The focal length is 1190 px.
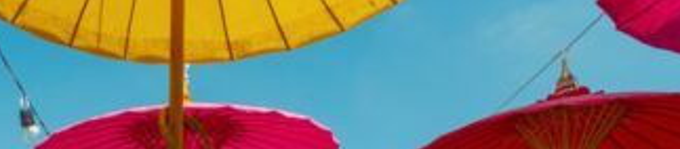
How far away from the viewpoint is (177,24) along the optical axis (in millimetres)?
2216

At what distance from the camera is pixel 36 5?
9.74 ft

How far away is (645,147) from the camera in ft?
19.2

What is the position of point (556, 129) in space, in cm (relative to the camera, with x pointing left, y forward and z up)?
(-95, 550, -24)

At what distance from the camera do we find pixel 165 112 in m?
2.17

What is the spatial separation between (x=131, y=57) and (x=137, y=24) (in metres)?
0.12

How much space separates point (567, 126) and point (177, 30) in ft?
11.3

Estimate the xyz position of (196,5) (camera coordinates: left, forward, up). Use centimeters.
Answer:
(39, 322, 19)

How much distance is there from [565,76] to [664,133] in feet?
4.33

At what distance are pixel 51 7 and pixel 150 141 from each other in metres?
2.98

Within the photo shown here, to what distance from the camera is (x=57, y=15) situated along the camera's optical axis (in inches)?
119

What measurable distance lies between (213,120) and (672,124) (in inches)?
83.6

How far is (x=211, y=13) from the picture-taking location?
10.6 ft

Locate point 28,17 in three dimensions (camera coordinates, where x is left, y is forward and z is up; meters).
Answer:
(0.79, 2.96, 0.14)

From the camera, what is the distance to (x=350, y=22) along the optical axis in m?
3.13

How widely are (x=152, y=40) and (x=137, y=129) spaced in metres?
2.71

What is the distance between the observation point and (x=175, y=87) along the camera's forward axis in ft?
7.15

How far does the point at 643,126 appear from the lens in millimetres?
5663
